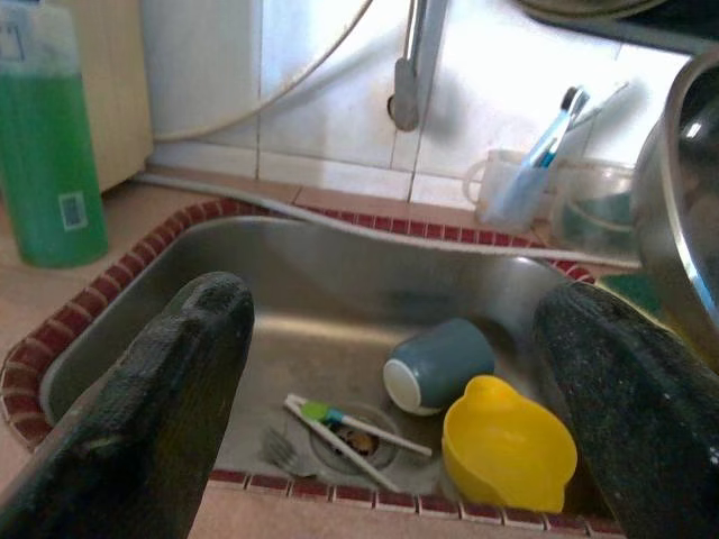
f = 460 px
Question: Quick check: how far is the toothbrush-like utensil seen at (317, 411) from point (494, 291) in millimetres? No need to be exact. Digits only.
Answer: 237

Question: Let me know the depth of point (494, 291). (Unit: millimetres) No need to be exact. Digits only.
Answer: 513

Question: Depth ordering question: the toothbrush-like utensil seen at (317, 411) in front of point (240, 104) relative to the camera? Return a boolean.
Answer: true

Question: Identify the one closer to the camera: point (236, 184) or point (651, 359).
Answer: point (651, 359)

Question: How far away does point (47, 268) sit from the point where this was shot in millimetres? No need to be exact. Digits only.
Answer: 333

